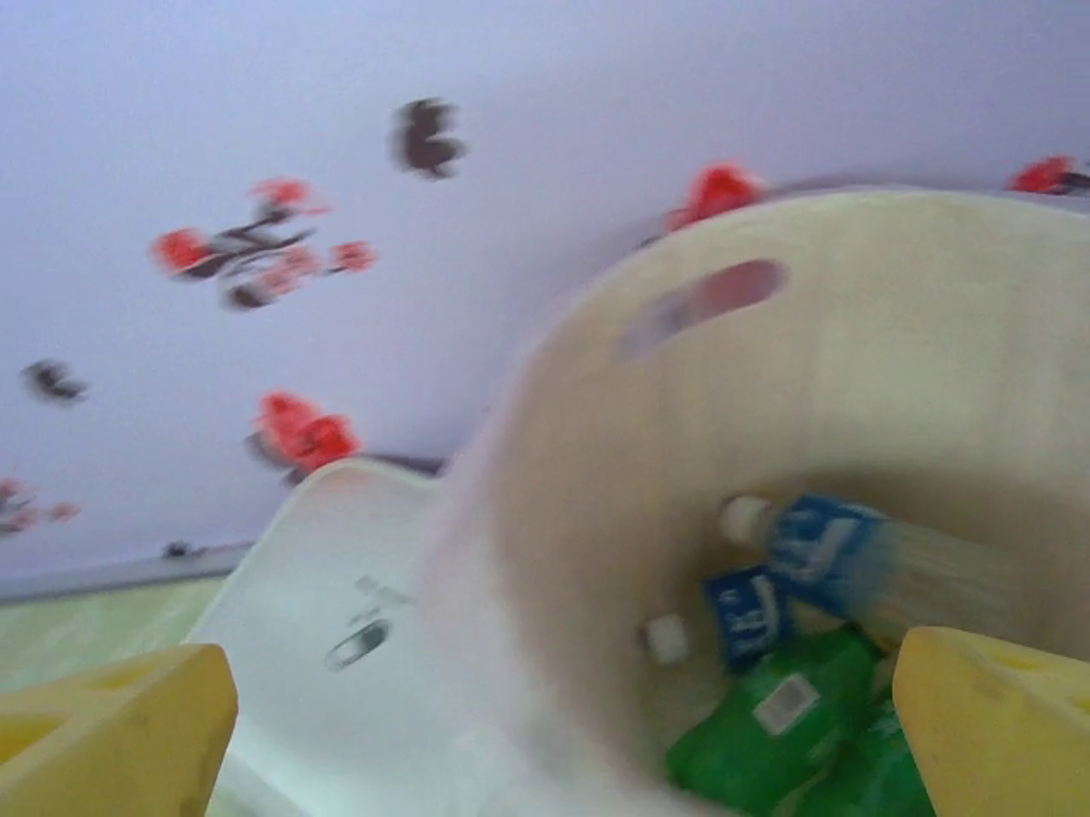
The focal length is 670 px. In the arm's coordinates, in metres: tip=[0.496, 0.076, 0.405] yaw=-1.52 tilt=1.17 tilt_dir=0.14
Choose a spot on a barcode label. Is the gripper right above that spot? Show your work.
Barcode label: at (792, 698)
Where the gripper would land: (640, 796)
Offset right in the picture: about 0.064 m
Offset up in the picture: about 0.085 m
Picture right, in the arm's axes = (cos(yaw), sin(yaw)) = (cos(-1.52), sin(-1.52)) = (0.051, -0.999)
Picture up, in the arm's axes = (-sin(yaw), cos(yaw)) = (0.999, 0.051)
Move = offset right * picture right + offset up * picture up = 0.064 * (0.051, -0.999) + 0.085 * (0.999, 0.051) = (0.088, -0.060) m
New position = tip + move = (0.496, 0.076) + (0.088, -0.060) = (0.584, 0.016) m
Distance to move = sqrt(0.088^2 + (-0.060)^2) = 0.107 m
Lined up (within 0.02 m)? 0.107 >= 0.02, so no
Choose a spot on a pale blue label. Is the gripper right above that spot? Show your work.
Pale blue label: at (820, 537)
Where the gripper would land: (640, 796)
Offset right in the picture: about 0.095 m
Offset up in the picture: about 0.156 m
Picture right, in the arm's axes = (cos(yaw), sin(yaw)) = (cos(-1.52), sin(-1.52)) = (0.051, -0.999)
Picture up, in the arm's axes = (-sin(yaw), cos(yaw)) = (0.999, 0.051)
Move = offset right * picture right + offset up * picture up = 0.095 * (0.051, -0.999) + 0.156 * (0.999, 0.051) = (0.161, -0.087) m
New position = tip + move = (0.496, 0.076) + (0.161, -0.087) = (0.657, -0.011) m
Distance to move = sqrt(0.161^2 + (-0.087)^2) = 0.183 m
Lined up (within 0.02 m)? 0.183 >= 0.02, so no
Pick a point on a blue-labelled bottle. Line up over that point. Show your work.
Blue-labelled bottle: at (888, 574)
Where the gripper would land: (640, 796)
Offset right in the picture: about 0.124 m
Offset up in the picture: about 0.131 m
Picture right, in the arm's axes = (cos(yaw), sin(yaw)) = (cos(-1.52), sin(-1.52)) = (0.051, -0.999)
Picture up, in the arm's axes = (-sin(yaw), cos(yaw)) = (0.999, 0.051)
Move = offset right * picture right + offset up * picture up = 0.124 * (0.051, -0.999) + 0.131 * (0.999, 0.051) = (0.137, -0.117) m
New position = tip + move = (0.496, 0.076) + (0.137, -0.117) = (0.633, -0.041) m
Distance to move = sqrt(0.137^2 + (-0.117)^2) = 0.180 m
Lined up before moving (within 0.02 m)? 0.180 >= 0.02, so no
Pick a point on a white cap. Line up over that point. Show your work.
White cap: at (740, 518)
Where the gripper would land: (640, 796)
Offset right in the picture: about 0.058 m
Offset up in the picture: about 0.193 m
Picture right, in the arm's axes = (cos(yaw), sin(yaw)) = (cos(-1.52), sin(-1.52)) = (0.051, -0.999)
Picture up, in the arm's axes = (-sin(yaw), cos(yaw)) = (0.999, 0.051)
Move = offset right * picture right + offset up * picture up = 0.058 * (0.051, -0.999) + 0.193 * (0.999, 0.051) = (0.196, -0.048) m
New position = tip + move = (0.496, 0.076) + (0.196, -0.048) = (0.692, 0.028) m
Distance to move = sqrt(0.196^2 + (-0.048)^2) = 0.202 m
Lined up before moving (within 0.02 m)? 0.202 >= 0.02, so no
